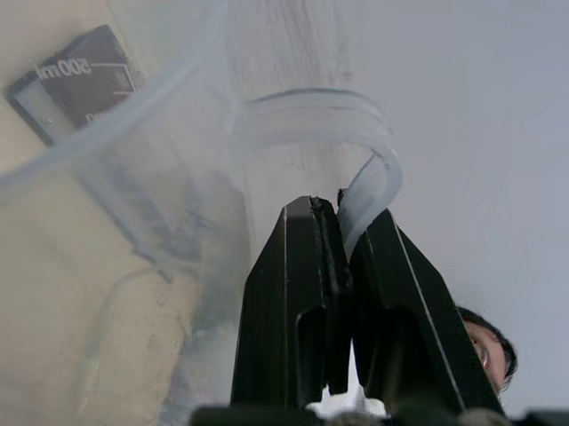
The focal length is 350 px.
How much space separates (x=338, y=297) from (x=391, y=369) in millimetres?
16

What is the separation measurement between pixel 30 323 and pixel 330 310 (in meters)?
0.120

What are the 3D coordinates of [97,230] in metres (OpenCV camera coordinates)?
(-0.076, 0.008, 0.141)

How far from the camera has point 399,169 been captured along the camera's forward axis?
2.73 inches

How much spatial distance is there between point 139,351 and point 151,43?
0.129m

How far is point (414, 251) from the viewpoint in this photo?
6.5 cm

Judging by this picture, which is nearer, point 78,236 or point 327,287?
point 327,287

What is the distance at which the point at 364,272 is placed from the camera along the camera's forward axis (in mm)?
63

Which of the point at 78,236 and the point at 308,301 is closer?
the point at 308,301

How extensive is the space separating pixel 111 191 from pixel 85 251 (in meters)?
0.026

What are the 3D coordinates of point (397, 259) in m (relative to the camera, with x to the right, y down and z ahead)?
(0.020, 0.009, 0.063)

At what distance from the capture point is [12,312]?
0.401 feet

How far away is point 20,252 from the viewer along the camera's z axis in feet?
0.414

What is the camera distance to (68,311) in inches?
5.16

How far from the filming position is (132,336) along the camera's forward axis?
141mm

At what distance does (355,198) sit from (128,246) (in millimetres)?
111

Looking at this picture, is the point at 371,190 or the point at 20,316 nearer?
the point at 371,190

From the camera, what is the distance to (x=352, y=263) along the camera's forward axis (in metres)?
0.067

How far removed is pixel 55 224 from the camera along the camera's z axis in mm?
134

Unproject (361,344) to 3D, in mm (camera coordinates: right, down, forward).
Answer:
(14, 25, 63)
